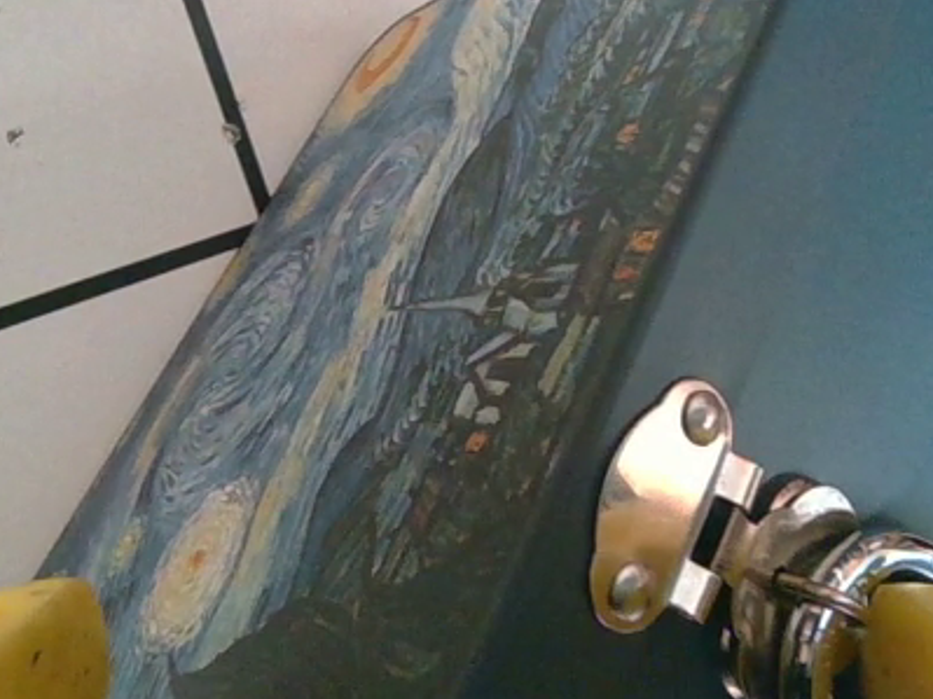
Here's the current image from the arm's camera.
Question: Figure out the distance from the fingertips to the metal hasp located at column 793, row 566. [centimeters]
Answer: 3.1 cm

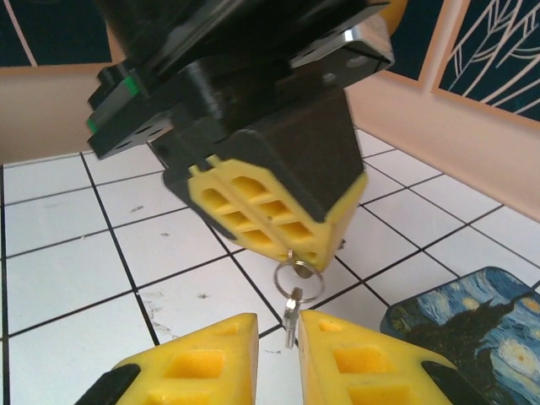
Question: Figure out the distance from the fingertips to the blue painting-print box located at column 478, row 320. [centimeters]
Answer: 18.9 cm

